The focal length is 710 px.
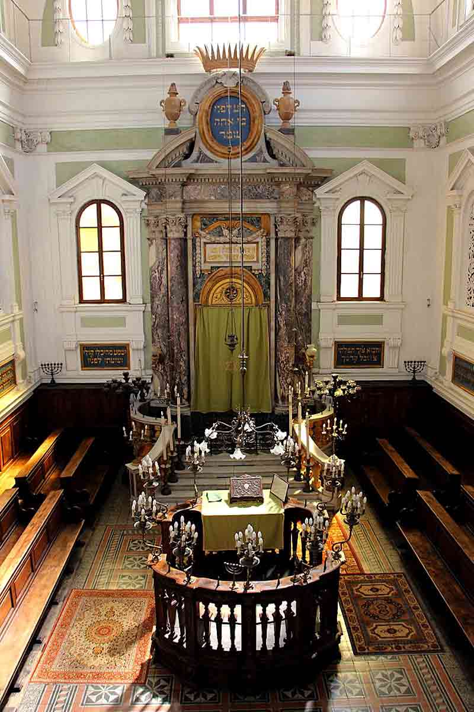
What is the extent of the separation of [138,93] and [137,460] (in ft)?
23.0

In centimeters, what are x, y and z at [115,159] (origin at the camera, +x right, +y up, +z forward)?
(-240, 387, 1408)

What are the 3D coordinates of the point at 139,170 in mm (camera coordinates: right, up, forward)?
(-1842, 3498, 13500)

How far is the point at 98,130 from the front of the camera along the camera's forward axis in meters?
14.0

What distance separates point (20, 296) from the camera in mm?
13812

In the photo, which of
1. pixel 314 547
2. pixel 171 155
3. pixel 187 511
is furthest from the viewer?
pixel 171 155

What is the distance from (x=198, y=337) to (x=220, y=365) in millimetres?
696

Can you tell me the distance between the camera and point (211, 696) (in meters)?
7.82

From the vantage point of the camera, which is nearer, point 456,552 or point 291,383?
point 456,552

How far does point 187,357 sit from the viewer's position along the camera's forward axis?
46.3 feet

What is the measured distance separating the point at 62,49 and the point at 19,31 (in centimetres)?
83

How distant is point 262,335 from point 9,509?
589 cm

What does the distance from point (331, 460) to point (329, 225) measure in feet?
21.8

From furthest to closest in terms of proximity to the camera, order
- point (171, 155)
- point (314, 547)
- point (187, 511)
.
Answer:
point (171, 155) → point (187, 511) → point (314, 547)

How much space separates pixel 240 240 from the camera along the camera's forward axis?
45.5 ft

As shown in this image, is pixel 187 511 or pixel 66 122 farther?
pixel 66 122

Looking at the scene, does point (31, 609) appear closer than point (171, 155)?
Yes

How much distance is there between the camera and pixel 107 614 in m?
9.35

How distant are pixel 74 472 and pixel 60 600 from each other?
259cm

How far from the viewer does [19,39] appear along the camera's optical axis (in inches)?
537

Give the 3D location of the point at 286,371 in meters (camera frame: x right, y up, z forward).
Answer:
(0.98, -0.31, 14.10)

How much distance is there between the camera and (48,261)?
565 inches

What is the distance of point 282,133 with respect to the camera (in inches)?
534
